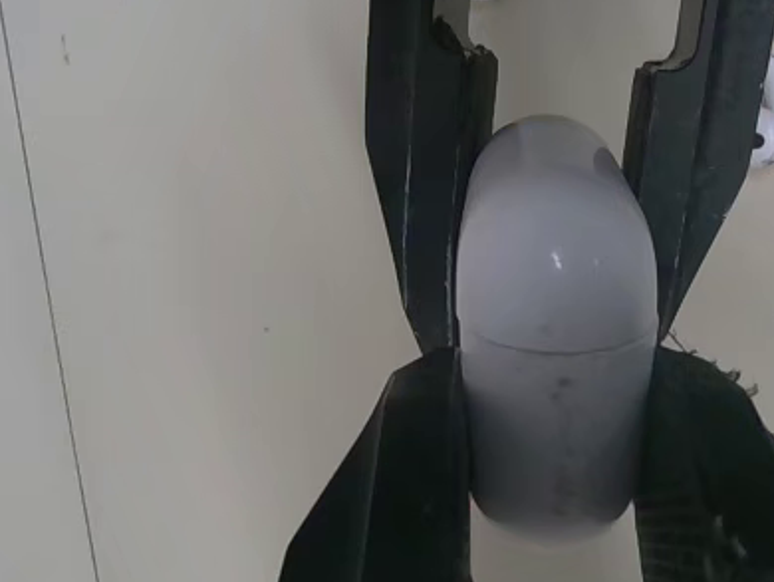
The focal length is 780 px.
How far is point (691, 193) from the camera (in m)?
0.10
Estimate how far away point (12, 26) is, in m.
0.29
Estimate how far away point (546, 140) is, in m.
0.09
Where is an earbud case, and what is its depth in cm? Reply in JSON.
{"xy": [556, 253], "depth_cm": 7.6}
